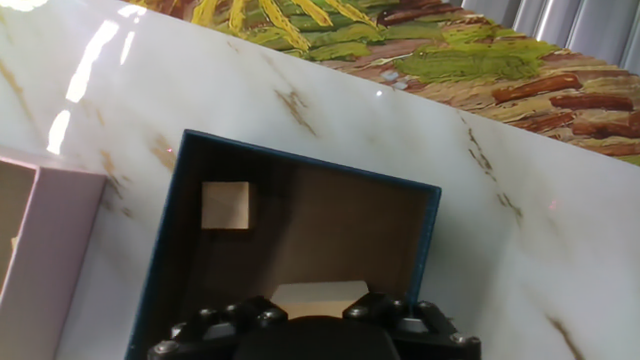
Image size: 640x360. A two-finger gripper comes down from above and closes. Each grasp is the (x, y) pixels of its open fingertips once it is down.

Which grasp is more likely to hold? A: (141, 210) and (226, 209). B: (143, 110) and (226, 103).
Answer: A

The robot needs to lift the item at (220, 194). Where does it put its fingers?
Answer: [[160, 196], [268, 193]]

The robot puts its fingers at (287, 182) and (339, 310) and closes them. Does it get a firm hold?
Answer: No

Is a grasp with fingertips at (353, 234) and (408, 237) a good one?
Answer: No

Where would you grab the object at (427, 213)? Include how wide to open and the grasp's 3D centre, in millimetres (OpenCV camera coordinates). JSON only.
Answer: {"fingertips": [[366, 152], [415, 283]], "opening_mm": 83, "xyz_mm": [41, 25, 273]}

